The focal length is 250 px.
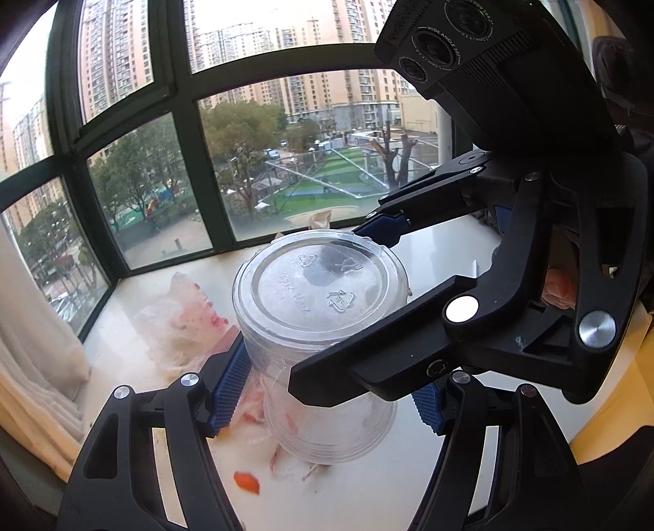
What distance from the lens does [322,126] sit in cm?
63.0

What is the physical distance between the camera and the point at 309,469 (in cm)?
25.7

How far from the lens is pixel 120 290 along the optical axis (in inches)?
27.52

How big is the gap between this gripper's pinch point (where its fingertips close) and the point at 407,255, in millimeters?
548

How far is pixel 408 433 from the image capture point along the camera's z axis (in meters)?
0.28

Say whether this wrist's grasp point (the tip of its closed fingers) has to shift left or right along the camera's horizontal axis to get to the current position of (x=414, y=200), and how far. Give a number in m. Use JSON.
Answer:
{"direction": "right", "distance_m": 0.043}

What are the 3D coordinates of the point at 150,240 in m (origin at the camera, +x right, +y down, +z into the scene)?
(-0.617, -0.090, 0.727)

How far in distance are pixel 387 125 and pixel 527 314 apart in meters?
0.76

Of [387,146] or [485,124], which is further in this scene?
[387,146]

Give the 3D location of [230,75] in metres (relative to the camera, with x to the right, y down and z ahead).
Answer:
(-0.250, -0.502, 0.486)

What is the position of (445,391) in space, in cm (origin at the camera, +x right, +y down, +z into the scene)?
(3.9, 4.1, 6.8)

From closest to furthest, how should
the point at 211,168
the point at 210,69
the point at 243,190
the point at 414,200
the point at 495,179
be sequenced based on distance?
the point at 495,179
the point at 414,200
the point at 210,69
the point at 211,168
the point at 243,190

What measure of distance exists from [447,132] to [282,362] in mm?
872

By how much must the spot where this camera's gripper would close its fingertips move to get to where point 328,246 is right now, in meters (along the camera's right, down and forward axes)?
(0.001, -0.042, -0.034)

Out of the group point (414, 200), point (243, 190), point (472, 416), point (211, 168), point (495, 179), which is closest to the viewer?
point (472, 416)

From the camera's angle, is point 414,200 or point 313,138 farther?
point 313,138

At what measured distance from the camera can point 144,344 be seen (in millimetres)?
481

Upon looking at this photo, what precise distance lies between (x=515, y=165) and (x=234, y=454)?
436 millimetres

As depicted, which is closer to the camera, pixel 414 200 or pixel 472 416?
pixel 472 416

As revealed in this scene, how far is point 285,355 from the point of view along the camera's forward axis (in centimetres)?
6.7

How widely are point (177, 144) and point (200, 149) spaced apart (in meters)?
0.09

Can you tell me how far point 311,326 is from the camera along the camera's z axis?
0.07m

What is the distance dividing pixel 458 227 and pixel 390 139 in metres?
0.35

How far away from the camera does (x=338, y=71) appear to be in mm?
535

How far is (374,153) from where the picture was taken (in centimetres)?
69.6

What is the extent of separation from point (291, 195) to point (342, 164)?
0.594 feet

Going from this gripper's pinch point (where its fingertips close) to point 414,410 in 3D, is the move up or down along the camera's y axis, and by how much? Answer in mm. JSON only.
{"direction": "down", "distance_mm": 178}
